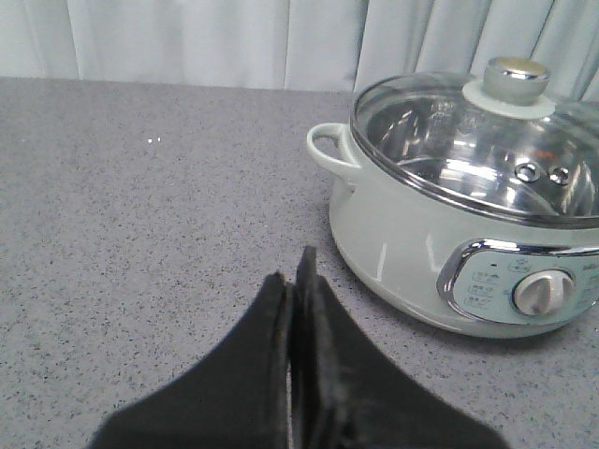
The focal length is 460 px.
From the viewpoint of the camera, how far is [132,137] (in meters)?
0.594

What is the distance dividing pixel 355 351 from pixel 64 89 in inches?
28.86

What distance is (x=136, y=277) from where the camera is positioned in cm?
40.4

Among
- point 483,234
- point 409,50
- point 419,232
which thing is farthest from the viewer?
point 409,50

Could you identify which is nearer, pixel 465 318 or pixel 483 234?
pixel 483 234

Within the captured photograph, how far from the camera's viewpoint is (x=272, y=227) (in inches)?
18.59

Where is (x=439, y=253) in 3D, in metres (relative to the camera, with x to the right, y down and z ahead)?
(0.097, 0.035, 0.320)

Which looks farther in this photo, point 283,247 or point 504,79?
point 283,247

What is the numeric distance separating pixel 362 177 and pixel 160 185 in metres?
0.264

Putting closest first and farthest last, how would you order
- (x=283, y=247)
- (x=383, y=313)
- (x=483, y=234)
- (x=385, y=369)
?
(x=385, y=369)
(x=483, y=234)
(x=383, y=313)
(x=283, y=247)

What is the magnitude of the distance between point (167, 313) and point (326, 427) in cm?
33.4

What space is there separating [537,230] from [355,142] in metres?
0.143

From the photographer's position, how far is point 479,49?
747 mm

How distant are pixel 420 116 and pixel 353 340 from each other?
15.78 inches

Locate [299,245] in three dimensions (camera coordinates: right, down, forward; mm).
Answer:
(0, 41, 453)

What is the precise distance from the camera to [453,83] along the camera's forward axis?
0.461 m

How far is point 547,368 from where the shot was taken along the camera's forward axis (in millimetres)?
361

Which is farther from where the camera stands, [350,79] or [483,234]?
[350,79]

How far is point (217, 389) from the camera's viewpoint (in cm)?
6.6

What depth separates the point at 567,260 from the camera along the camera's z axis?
0.979 feet

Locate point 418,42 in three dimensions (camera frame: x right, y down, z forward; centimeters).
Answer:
(18.7, -25.5, 72.8)

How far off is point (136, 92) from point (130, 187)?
0.834ft

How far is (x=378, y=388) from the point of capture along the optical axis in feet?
0.225
